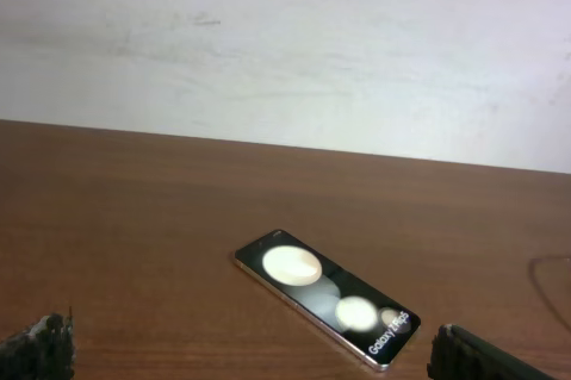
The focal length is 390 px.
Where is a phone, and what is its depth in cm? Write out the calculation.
Pixel: (358, 315)
Edge pixels: (258, 238), (402, 347)
Apparent size = sqrt((402 - 258)^2 + (347 - 238)^2) = 181 px
True size: about 16.7 cm
Distance from the camera = focal length * true size / apparent size = 390 * 16.7 / 181 = 36.0 cm
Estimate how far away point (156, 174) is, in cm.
50.6
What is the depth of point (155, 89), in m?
0.576
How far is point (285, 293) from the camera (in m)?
0.343
